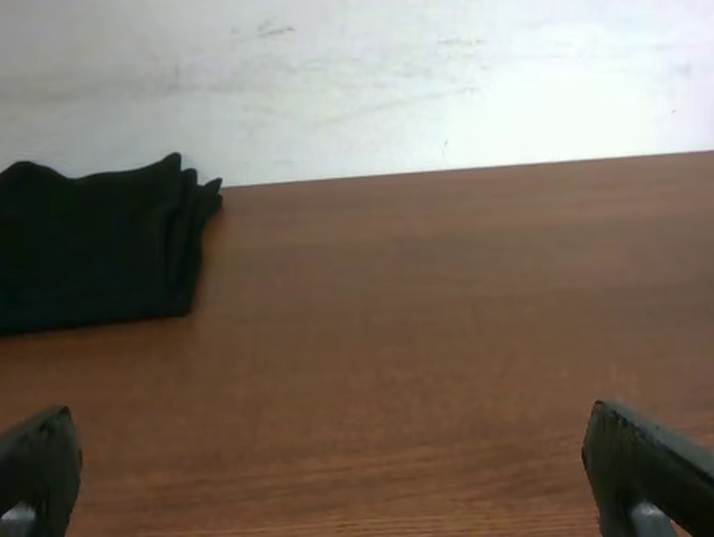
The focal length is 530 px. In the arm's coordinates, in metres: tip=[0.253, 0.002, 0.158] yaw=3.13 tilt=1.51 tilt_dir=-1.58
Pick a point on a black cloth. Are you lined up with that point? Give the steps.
Black cloth: at (63, 253)
Going straight down, the gripper lands: below the picture
Error right in the picture ≈ -0.255 m
Error up in the picture ≈ 0.339 m
Picture right, in the arm's axes = (cos(yaw), sin(yaw)) = (cos(3.13), sin(3.13)) = (-1.000, 0.012)
Picture up, in the arm's axes = (-sin(yaw), cos(yaw)) = (-0.012, -1.000)
Move = error right · picture right + error up · picture up = -0.255 · (-1.000, 0.012) + 0.339 · (-0.012, -1.000) = (0.251, -0.342) m
Goal = tip + move = (0.253, 0.002) + (0.251, -0.342) = (0.504, -0.340) m
Distance to move = √(0.251² + (-0.342)²) = 0.424 m
Lined up (within 0.02 m)? 0.424 ≥ 0.02, so no
